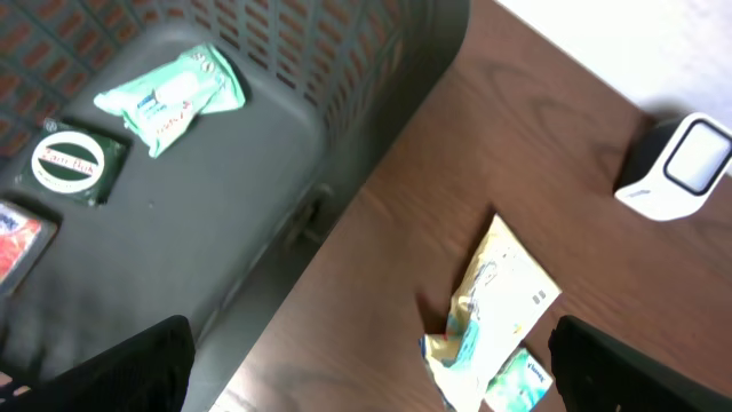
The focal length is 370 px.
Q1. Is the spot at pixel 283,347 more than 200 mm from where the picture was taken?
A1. yes

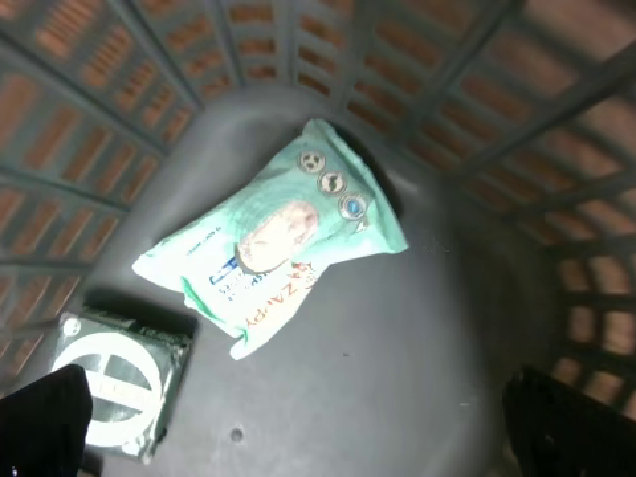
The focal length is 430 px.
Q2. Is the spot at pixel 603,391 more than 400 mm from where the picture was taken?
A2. no

